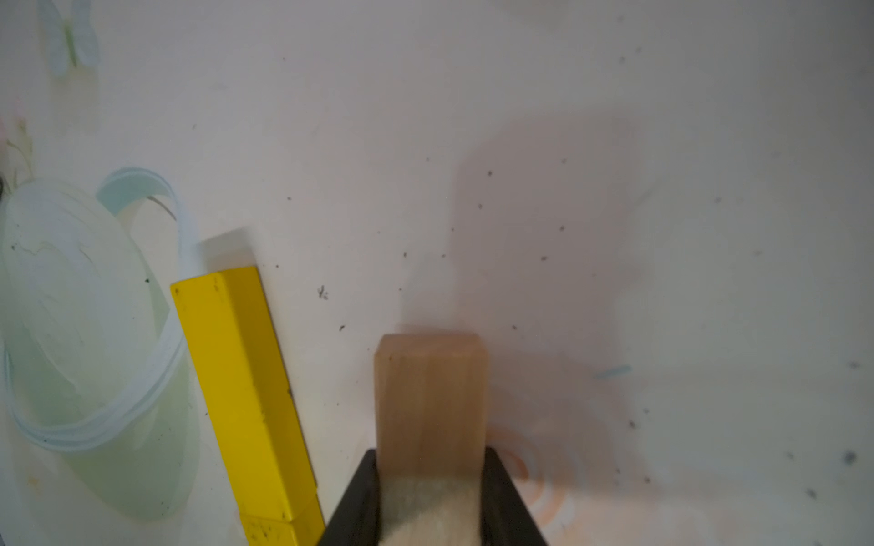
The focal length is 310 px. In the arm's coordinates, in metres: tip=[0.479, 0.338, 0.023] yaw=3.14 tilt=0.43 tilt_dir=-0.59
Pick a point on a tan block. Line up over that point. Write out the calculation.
Tan block: at (430, 402)
Where the gripper would land: (430, 459)
Gap right in the picture ≈ 0.004 m
Gap up in the picture ≈ 0.025 m
Picture right, in the arm's axes = (cos(yaw), sin(yaw)) = (cos(3.14), sin(3.14)) = (-1.000, 0.002)
Picture up, in the arm's axes = (-sin(yaw), cos(yaw)) = (-0.002, -1.000)
Move = gap right × picture right + gap up × picture up = 0.004 × (-1.000, 0.002) + 0.025 × (-0.002, -1.000) = (-0.004, -0.025) m
Target = tip + move = (0.479, 0.338) + (-0.004, -0.025) = (0.475, 0.313) m
Distance to move = √((-0.004)² + (-0.025)²) = 0.025 m
Lined up before moving (within 0.02 m)? 0.025 ≥ 0.02, so no
